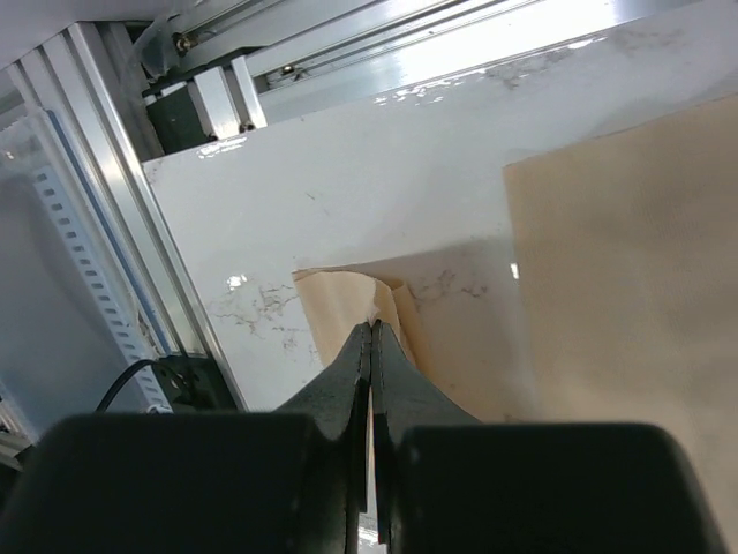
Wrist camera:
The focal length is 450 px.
- Find the distance between the spot at column 620, row 338 and the camera. I need it in cm. Just the number.
= 17.7
- How far into the scene is the spot at column 233, row 242, counting from the camera? I need it in cm. Just the number.
= 25.9
- Which is nearer to the camera, would you say: the spot at column 512, row 126 or the spot at column 268, row 28?
= spot at column 512, row 126
- I want to know how far the spot at column 233, row 242 is from the spot at column 670, row 75. I need it in cm. Just the number.
= 21.5
- How much depth separates the spot at column 670, row 75 from the spot at column 498, row 91? I need it in cm. Just the number.
= 2.4
- What's the distance to the spot at column 432, row 118 from the camera position? I need it in cm. Just the number.
= 17.4
- Not the pixel distance, the real one: how far is the spot at column 498, row 91 from the spot at column 268, row 28? I need it in cm. Just the number.
= 12.3
